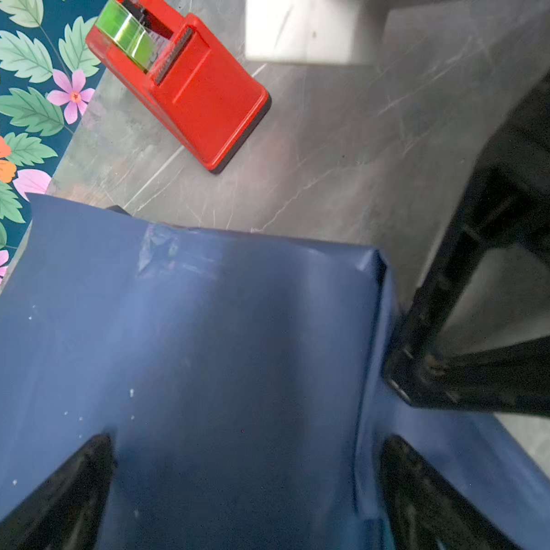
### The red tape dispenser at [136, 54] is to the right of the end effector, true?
No.

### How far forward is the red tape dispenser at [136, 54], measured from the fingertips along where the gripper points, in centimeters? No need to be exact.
19

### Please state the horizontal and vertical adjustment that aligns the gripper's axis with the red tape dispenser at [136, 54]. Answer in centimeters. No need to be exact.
left by 7; up by 12

